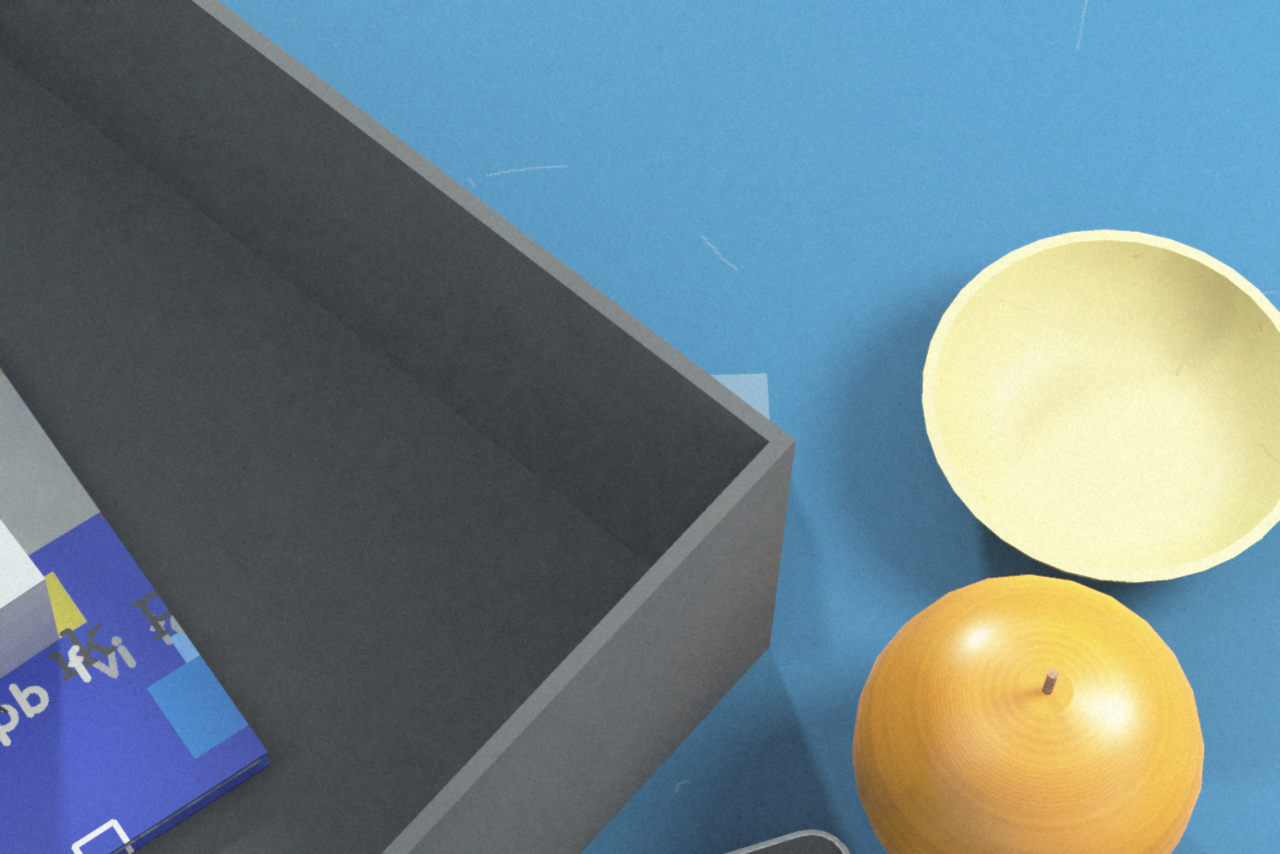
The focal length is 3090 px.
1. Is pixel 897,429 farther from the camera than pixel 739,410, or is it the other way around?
pixel 897,429
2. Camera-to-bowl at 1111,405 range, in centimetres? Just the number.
82.5
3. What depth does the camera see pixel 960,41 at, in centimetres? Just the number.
88.1
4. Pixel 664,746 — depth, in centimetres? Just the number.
77.2
